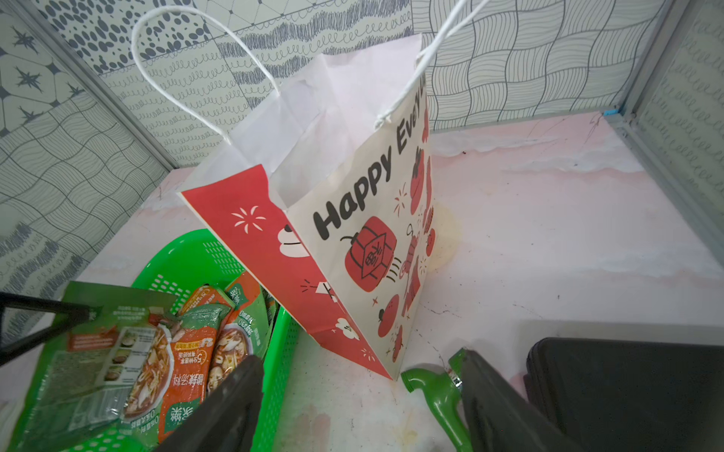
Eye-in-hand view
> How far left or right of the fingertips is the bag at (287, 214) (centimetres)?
3 centimeters left
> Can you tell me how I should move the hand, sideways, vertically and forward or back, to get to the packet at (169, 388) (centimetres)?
22 centimeters left, 20 centimeters down, 11 centimeters forward
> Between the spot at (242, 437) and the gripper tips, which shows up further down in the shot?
the spot at (242, 437)
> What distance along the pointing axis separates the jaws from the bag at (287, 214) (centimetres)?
4 centimeters
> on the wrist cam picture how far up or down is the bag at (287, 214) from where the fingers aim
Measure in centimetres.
4 centimeters up
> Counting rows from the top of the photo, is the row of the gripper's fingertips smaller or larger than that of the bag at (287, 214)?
larger
